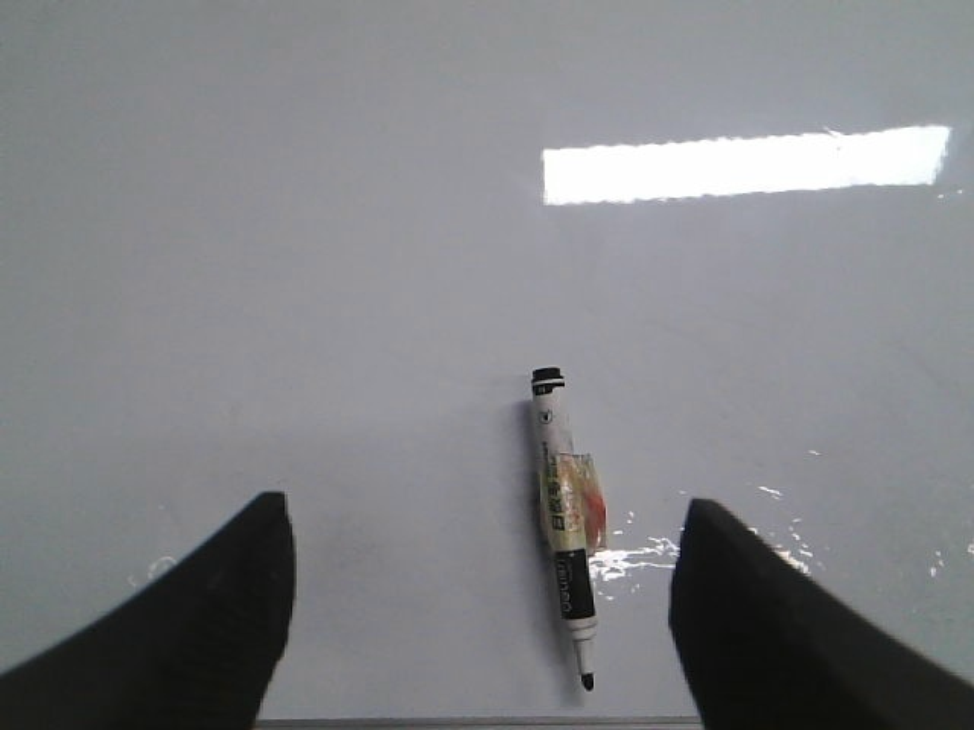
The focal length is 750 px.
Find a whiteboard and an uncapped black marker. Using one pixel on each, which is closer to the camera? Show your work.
Whiteboard: pixel (305, 228), depth ≈ 38.9 cm
Uncapped black marker: pixel (568, 516), depth ≈ 32.9 cm
Comparison: 32.9 < 38.9
Closer to the camera: uncapped black marker
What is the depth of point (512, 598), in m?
0.35
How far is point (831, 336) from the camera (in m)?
0.37
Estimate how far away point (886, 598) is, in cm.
34.5
